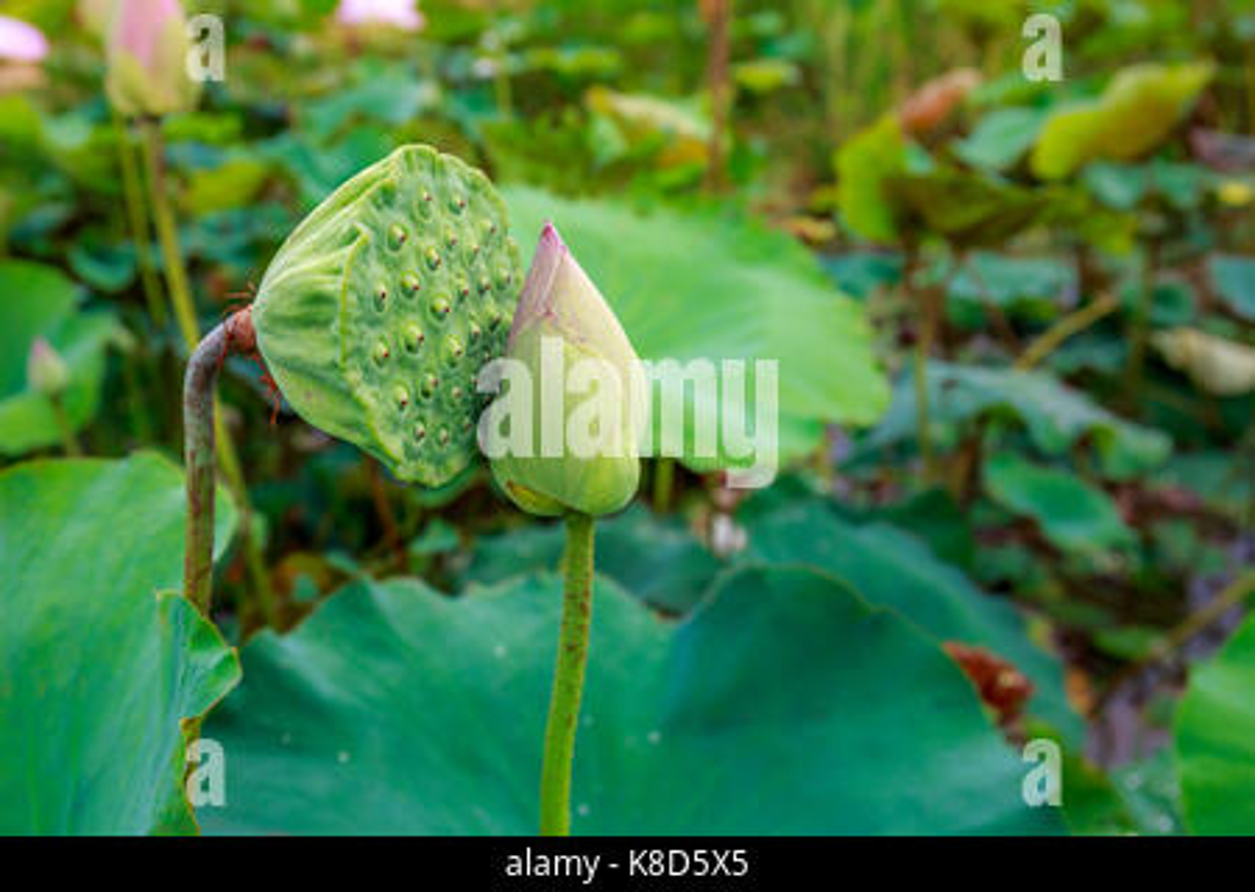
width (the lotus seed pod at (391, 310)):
0.09m
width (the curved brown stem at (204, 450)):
0.01m
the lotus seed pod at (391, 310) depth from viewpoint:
0.45m
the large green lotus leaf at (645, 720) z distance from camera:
0.71m
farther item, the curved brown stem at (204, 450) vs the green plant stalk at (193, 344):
the green plant stalk
